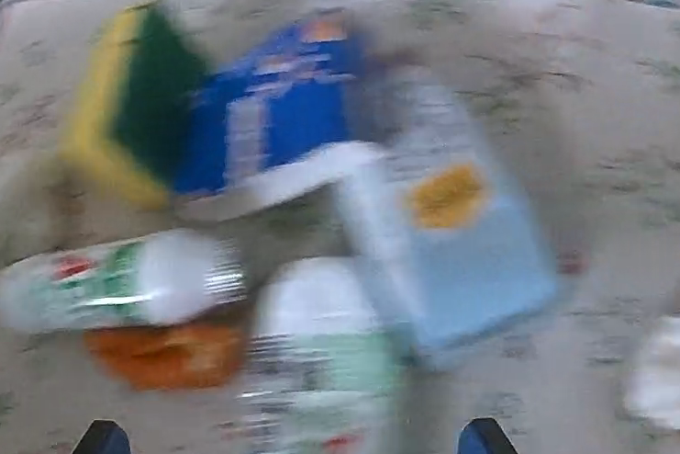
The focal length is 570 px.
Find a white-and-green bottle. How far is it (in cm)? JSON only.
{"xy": [320, 418], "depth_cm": 18.1}
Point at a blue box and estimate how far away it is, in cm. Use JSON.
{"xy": [274, 115], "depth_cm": 19.8}
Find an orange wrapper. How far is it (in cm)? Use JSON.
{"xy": [169, 358], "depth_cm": 21.0}
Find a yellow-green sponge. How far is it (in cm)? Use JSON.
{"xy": [132, 106], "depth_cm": 21.7}
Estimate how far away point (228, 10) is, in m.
0.304
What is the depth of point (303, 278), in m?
0.196
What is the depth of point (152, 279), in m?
0.203
